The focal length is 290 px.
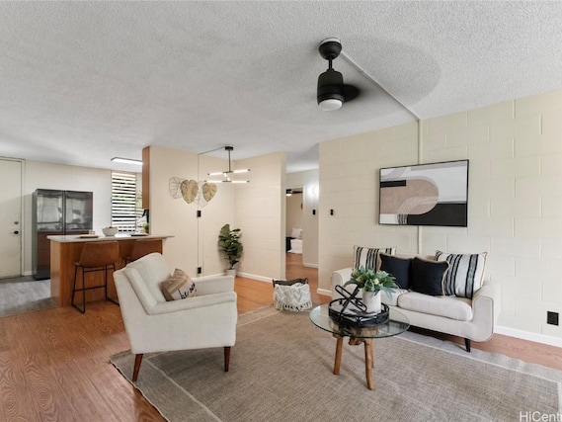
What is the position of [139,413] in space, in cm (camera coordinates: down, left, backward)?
(132, 92, -188)

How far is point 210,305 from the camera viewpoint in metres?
2.26

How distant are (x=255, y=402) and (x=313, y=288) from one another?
3.26 meters

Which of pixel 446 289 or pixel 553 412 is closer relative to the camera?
pixel 553 412

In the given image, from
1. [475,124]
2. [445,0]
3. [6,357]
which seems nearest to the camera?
[445,0]

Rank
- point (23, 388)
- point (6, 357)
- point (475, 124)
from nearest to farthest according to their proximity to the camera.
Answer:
point (23, 388)
point (6, 357)
point (475, 124)

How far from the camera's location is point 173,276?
106 inches

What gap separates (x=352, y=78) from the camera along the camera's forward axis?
258 cm

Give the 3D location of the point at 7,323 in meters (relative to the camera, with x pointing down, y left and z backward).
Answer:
(1.33, 3.23, -3.43)

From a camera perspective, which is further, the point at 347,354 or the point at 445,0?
the point at 347,354

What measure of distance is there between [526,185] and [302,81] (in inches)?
100

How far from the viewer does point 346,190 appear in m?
4.37

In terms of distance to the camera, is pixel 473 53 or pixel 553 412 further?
pixel 473 53

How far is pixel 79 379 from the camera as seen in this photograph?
2.28 meters

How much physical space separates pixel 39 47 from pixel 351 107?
278 centimetres

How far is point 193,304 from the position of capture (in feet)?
7.33

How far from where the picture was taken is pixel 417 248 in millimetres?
3657

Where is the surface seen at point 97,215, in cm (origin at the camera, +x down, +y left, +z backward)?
(12, 444, -698)

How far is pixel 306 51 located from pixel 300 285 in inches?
113

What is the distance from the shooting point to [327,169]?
15.1 feet

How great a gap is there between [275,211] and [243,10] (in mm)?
3932

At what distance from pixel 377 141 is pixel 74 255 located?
185 inches

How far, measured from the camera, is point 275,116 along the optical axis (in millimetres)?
3507
